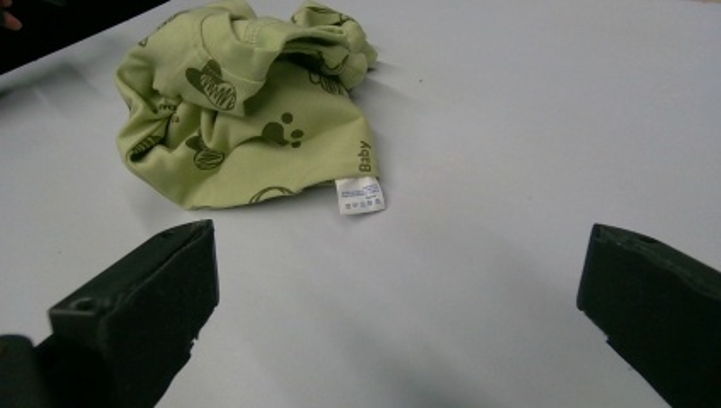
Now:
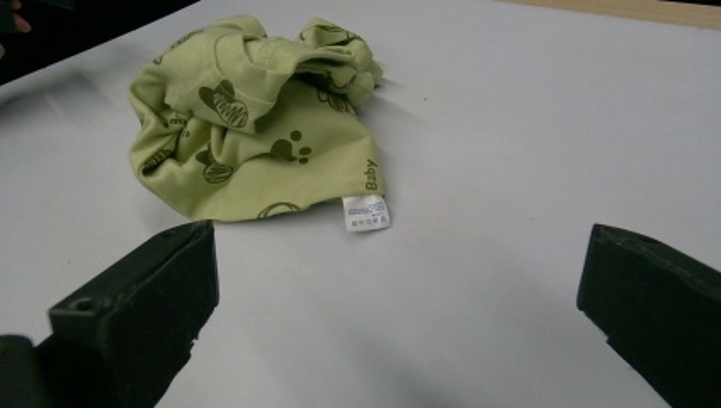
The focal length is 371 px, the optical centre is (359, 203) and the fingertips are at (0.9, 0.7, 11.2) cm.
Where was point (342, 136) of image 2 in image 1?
[335, 118]
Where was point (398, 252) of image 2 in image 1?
[394, 236]
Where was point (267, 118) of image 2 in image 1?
[257, 100]
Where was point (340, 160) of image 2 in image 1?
[333, 142]
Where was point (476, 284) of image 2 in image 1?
[474, 270]
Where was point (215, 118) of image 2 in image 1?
[203, 100]
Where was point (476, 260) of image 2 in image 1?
[474, 245]
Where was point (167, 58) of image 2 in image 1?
[152, 40]
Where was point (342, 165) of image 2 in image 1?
[335, 147]
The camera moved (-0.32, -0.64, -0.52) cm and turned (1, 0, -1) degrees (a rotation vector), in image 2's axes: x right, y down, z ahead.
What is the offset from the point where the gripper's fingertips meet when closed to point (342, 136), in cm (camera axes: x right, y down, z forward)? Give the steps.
Same point in image 1: (335, 118)
Lens distortion: small
With the camera's turn undone = (335, 118) rotated by (-1, 0, 1) degrees = (337, 124)
Parallax in y = 124 - 136 = -12 px
Pixels from centre = 124 - 203 = -79 px
Depth = (focal length × move down - pixels from centre × move ahead) / parallax = (371 × (-0.64) - (-79) × (-0.52)) / (-12) = (-237.44 - 41.08) / (-12) = -278.52 / (-12) = 23.2 cm
Right of the camera = (x - centre x) × depth / focal length = (342 - 359) × 23.2 / 371 = -1.1 cm
Down from the camera = (y - centre y) × depth / focal length = (136 - 203) × 23.2 / 371 = -4.2 cm
From the fingertips = (right, down, depth) - fingertips = (-1.1, -4.2, 23.2) - (0.9, 0.7, 11.2) = (-2.0, -4.9, 12.0) cm
Would the fingertips close on that exact spot? no
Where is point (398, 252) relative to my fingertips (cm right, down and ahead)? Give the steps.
Same point in image 1: (394, 236)
Lens distortion: small
With the camera's turn undone = (394, 236) rotated by (-1, 0, 1) degrees = (393, 243)
Parallax in y = 243 - 252 = -9 px, too small to triangulate
Estimated depth ≈ 19.7 cm
Right of the camera = (x - centre x) × depth / focal length = (398 - 359) × 19.7 / 371 = 2.1 cm
Down from the camera = (y - centre y) × depth / focal length = (252 - 203) × 19.7 / 371 = 2.6 cm
From the fingertips = (right, down, depth) - fingertips = (2.1, 2.6, 19.7) - (0.9, 0.7, 11.2) = (1.2, 1.9, 8.5) cm
Would the fingertips close on that exact spot? no
